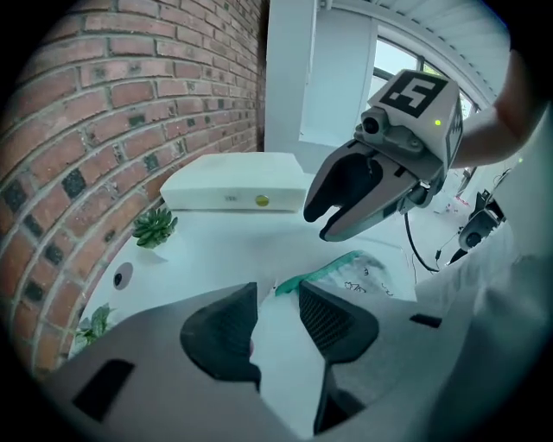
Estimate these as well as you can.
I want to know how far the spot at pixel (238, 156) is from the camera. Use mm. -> 364 mm
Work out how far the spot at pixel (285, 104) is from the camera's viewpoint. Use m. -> 0.656 m
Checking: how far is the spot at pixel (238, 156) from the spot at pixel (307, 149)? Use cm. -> 65.5 cm
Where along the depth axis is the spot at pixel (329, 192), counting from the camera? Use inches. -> 5.6 in
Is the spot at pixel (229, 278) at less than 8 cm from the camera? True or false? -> False
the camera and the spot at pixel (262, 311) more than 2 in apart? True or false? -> True
